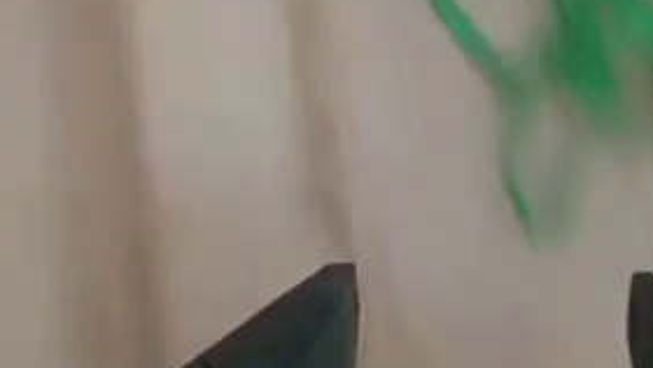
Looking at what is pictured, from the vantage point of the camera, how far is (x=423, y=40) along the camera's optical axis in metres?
0.20

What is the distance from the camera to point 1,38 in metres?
0.20

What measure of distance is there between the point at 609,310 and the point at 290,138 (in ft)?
0.31

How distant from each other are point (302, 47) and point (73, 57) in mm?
57

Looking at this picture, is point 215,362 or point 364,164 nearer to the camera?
point 215,362

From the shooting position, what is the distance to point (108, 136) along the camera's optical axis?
19.8cm

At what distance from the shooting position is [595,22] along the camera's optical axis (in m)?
0.20

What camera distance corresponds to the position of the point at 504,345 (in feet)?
0.62

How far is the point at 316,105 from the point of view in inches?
7.83

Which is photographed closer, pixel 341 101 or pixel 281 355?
pixel 281 355

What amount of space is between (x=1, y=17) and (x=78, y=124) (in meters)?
0.03

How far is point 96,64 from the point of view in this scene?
0.20 metres

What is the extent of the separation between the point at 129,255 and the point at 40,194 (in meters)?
0.03

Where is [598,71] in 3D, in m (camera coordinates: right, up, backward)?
(0.075, 0.031, -0.200)

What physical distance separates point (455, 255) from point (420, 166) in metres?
0.03

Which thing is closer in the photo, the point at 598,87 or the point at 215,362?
the point at 215,362

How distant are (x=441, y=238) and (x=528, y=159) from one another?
3.2 cm

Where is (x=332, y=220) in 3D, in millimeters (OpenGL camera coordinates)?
(2, -9, -194)

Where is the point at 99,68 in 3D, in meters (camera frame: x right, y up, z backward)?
(-0.057, 0.029, -0.200)

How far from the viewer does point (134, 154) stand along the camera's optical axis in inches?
7.75

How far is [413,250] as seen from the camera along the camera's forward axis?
0.19 metres
